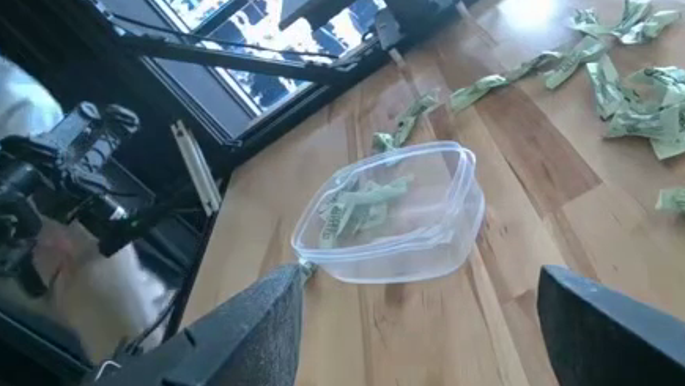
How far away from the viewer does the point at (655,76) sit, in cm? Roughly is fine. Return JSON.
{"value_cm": 31}

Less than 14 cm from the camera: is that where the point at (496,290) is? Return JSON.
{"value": false}

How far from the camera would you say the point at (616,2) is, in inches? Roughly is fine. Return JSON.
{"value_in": 18}

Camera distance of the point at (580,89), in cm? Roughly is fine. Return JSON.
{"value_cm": 39}

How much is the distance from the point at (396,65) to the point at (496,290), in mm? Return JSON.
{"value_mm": 458}

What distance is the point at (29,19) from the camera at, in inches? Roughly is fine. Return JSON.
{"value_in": 84}

